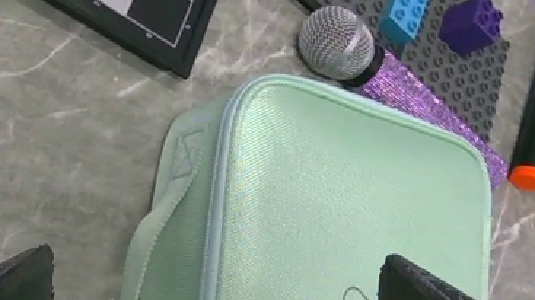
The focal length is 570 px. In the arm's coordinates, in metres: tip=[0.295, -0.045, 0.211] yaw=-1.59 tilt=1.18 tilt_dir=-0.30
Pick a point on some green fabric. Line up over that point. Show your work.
Green fabric: at (334, 181)
Where the gripper would land: (22, 288)
Error right in the image ≈ 0.140 m
Error up in the image ≈ 0.062 m
Image right, in the arm's axes = (cos(yaw), sin(yaw)) = (cos(-1.59), sin(-1.59)) = (-0.019, -1.000)
Image up, in the arm's axes = (-sin(yaw), cos(yaw)) = (1.000, -0.019)
Move = error right · image right + error up · image up = 0.140 · (-0.019, -1.000) + 0.062 · (1.000, -0.019) = (0.059, -0.141) m
Target = tip + move = (0.295, -0.045) + (0.059, -0.141) = (0.354, -0.186) m
Distance to move = √(0.059² + (-0.141)²) = 0.153 m
Lined up to begin with (within 0.02 m)? 0.153 ≥ 0.02, so no
